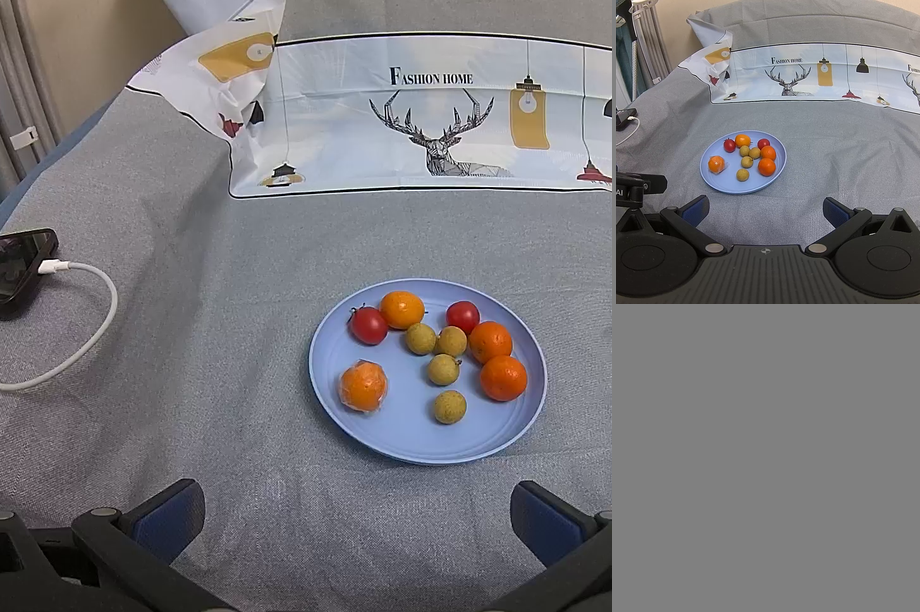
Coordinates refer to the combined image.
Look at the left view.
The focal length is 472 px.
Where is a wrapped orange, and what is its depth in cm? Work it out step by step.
Location: (363, 387)
Edges: (354, 410), (371, 361)
Apparent size = sqrt((371 - 354)^2 + (410 - 361)^2) = 52 px
True size: about 3.8 cm
Depth = focal length * true size / apparent size = 472 * 3.8 / 52 = 34.5 cm
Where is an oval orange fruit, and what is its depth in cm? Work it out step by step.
Location: (403, 309)
Edges: (383, 318), (419, 298)
Apparent size = sqrt((419 - 383)^2 + (318 - 298)^2) = 41 px
True size: about 3.7 cm
Depth = focal length * true size / apparent size = 472 * 3.7 / 41 = 42.6 cm
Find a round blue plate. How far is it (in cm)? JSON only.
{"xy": [419, 448], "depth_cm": 34.1}
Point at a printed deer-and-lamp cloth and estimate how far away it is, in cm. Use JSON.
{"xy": [502, 126], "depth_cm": 62.8}
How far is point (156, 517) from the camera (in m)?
0.104
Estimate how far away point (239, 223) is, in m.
0.528
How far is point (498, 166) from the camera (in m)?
0.613
